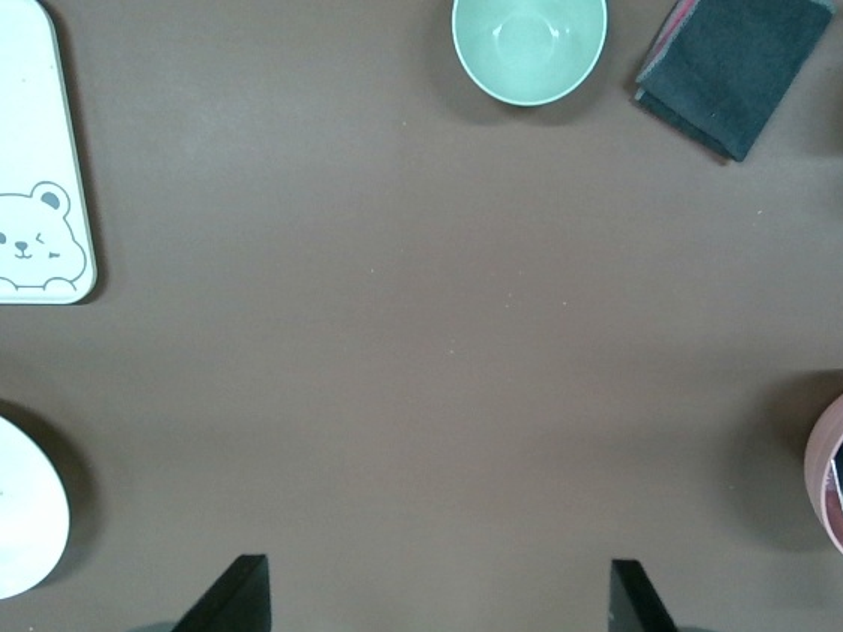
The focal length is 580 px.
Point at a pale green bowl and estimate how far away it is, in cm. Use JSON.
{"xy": [527, 51], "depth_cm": 48.7}
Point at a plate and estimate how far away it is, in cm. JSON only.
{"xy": [35, 512], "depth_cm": 60.0}
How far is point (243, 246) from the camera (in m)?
0.542
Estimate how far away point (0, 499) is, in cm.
60.2
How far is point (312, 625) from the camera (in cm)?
64.6
